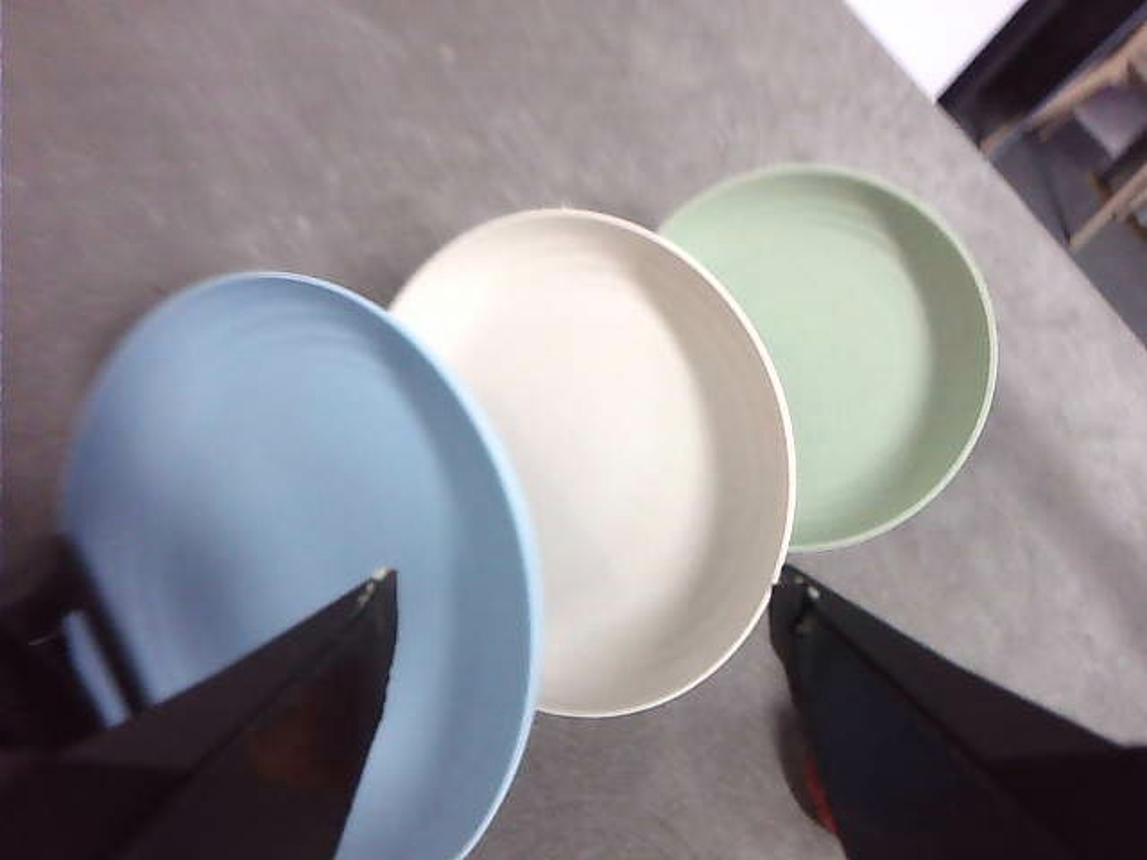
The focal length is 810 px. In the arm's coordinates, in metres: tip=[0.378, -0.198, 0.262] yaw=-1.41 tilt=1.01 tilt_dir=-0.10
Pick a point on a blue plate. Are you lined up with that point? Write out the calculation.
Blue plate: at (276, 448)
Spot straight below the gripper: (392, 787)
Offset right in the picture ≈ -0.057 m
Offset up in the picture ≈ 0.100 m
Picture right, in the arm's axes = (cos(yaw), sin(yaw)) = (cos(-1.41), sin(-1.41)) = (0.160, -0.987)
Picture up, in the arm's axes = (-sin(yaw), cos(yaw)) = (0.987, 0.160)
Move = offset right · picture right + offset up · picture up = -0.057 · (0.160, -0.987) + 0.100 · (0.987, 0.160) = (0.090, 0.072) m
Goal = tip + move = (0.378, -0.198) + (0.090, 0.072) = (0.468, -0.126) m
Distance to move = √(0.090² + 0.072²) = 0.115 m
Lined up (within 0.02 m)? 0.115 ≥ 0.02, so no
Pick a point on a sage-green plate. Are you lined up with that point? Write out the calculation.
Sage-green plate: at (862, 294)
Spot straight below the gripper: (392, 787)
Offset right in the picture ≈ 0.205 m
Offset up in the picture ≈ 0.248 m
Picture right, in the arm's axes = (cos(yaw), sin(yaw)) = (cos(-1.41), sin(-1.41)) = (0.160, -0.987)
Picture up, in the arm's axes = (-sin(yaw), cos(yaw)) = (0.987, 0.160)
Move = offset right · picture right + offset up · picture up = 0.205 · (0.160, -0.987) + 0.248 · (0.987, 0.160) = (0.278, -0.163) m
Goal = tip + move = (0.378, -0.198) + (0.278, -0.163) = (0.656, -0.361) m
Distance to move = √(0.278² + (-0.163)²) = 0.322 m
Lined up (within 0.02 m)? 0.322 ≥ 0.02, so no
